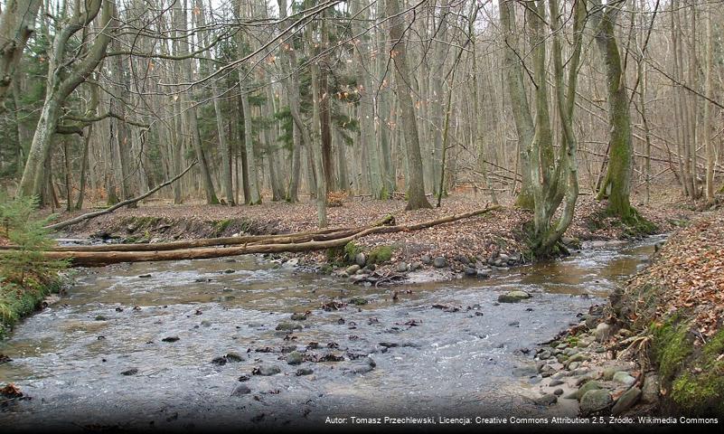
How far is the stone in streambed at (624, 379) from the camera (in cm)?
462.1
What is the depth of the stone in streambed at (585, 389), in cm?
462.5
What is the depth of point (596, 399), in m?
4.348
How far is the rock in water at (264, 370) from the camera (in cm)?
579.3
